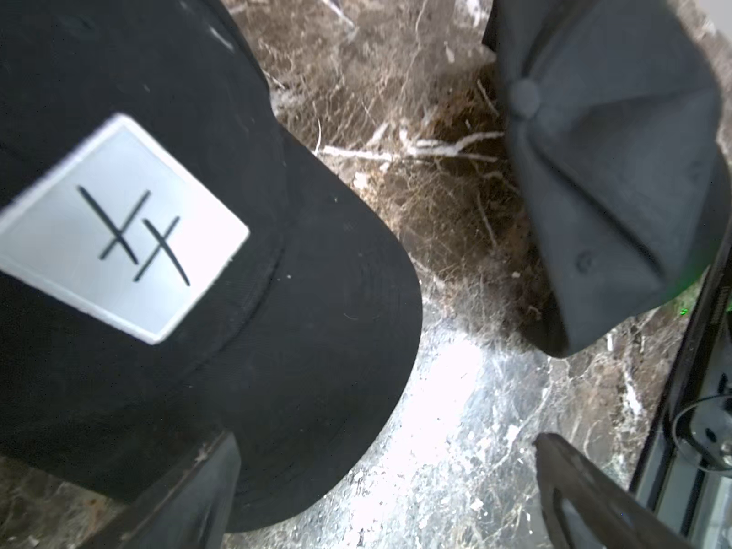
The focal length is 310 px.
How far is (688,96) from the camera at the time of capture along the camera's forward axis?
0.12 m

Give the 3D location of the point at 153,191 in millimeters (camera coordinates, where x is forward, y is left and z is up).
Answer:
(108, 71, 26)

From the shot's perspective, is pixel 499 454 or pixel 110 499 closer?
pixel 110 499

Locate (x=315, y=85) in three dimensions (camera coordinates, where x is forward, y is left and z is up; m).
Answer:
(0.187, 0.030, 0.106)

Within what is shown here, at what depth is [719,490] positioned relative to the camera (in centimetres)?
19.1

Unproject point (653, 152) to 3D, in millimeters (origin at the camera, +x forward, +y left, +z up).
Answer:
(117, -116, 46)

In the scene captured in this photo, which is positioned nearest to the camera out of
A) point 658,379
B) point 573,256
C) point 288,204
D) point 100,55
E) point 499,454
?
point 100,55

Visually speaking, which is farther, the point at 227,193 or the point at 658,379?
the point at 658,379

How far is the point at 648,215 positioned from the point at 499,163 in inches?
4.00

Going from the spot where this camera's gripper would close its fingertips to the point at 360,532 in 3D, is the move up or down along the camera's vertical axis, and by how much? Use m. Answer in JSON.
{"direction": "down", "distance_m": 0.069}

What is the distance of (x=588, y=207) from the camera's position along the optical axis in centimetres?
12.2

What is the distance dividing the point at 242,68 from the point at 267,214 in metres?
0.05

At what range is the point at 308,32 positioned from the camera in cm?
19.1

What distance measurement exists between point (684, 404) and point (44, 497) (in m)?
0.35

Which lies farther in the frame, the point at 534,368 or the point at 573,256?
the point at 534,368

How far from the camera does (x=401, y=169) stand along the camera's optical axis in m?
0.19

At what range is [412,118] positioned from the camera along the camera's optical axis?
19.6cm

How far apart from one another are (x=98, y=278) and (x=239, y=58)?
9.2 centimetres

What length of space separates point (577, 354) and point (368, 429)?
14.4 centimetres

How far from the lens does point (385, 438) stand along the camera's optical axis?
162mm

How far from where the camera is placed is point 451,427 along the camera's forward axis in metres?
0.17

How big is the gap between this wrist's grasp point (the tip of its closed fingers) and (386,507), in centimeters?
8.7

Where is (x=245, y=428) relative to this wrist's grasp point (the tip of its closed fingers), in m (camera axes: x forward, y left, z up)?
(0.033, 0.054, -0.008)

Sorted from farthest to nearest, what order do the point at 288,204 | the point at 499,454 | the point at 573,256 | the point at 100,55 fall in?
1. the point at 499,454
2. the point at 288,204
3. the point at 573,256
4. the point at 100,55

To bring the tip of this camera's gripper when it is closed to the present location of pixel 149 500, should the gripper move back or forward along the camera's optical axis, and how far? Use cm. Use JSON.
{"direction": "back", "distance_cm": 2.5}

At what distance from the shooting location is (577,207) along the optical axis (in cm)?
12.4

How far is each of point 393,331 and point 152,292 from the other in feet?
0.34
